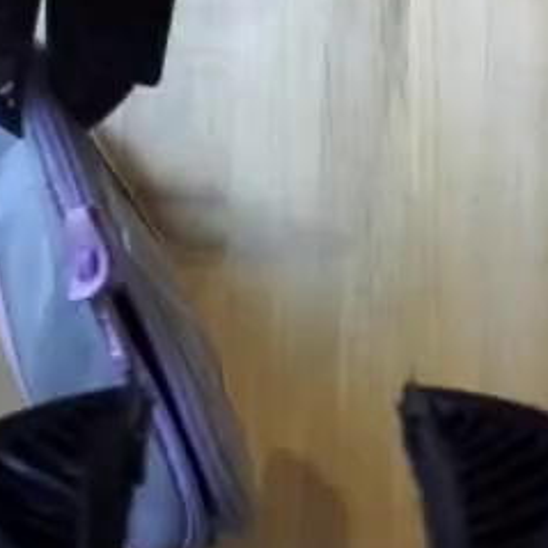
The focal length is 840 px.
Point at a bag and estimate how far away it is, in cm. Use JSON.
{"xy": [92, 317], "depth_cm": 29.4}
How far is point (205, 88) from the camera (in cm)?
42.0
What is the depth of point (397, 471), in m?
0.421
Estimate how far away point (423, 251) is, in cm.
43.8
